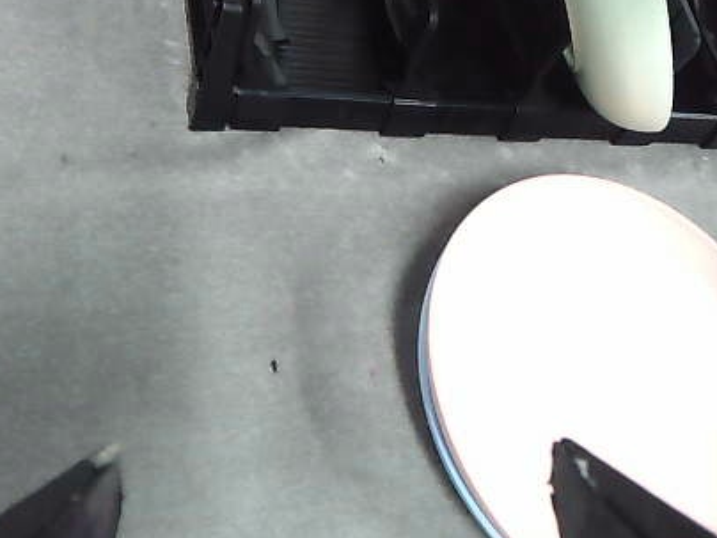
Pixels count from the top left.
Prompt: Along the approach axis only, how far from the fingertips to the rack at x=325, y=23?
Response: The rack at x=325, y=23 is 31.4 centimeters ahead.

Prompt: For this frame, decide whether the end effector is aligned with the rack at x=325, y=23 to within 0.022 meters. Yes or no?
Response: No

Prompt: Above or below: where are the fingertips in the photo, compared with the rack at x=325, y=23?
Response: In the photo, the fingertips are below the rack at x=325, y=23.

